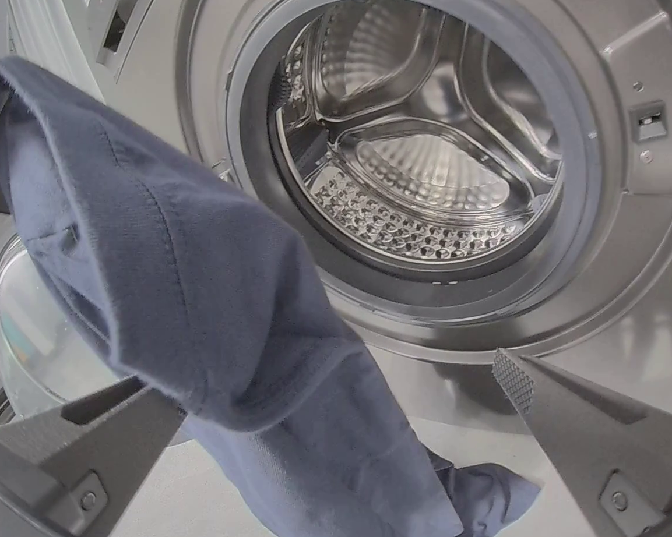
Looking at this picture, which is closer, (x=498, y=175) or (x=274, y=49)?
(x=274, y=49)

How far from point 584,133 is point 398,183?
0.424 metres

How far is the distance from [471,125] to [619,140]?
0.329 meters

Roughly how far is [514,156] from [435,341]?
0.313 meters

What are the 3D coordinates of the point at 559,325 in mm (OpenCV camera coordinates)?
(197, 60, 235)

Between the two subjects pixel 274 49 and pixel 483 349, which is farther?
pixel 483 349

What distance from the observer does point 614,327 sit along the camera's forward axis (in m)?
0.200

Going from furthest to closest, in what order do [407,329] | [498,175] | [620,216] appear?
[498,175] > [407,329] > [620,216]

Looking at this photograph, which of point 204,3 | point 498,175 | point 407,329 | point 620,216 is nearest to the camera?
point 620,216

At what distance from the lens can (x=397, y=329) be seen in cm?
36.7

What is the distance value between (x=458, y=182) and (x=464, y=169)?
0.085 feet

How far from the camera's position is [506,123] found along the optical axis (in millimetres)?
378

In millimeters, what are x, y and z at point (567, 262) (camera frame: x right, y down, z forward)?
(168, 3, 188)

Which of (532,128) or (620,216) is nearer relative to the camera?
(620,216)

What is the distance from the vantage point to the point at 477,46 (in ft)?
1.040

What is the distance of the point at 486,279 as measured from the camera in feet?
0.957

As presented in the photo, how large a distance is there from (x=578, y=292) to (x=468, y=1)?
0.734 feet

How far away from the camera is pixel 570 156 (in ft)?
0.463

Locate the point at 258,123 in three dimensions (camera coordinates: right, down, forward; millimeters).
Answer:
(-81, -146, 281)

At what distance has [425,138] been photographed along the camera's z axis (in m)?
0.468

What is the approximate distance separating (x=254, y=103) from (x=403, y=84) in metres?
0.280

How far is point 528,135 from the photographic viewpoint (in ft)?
1.248

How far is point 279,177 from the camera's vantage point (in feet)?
1.149
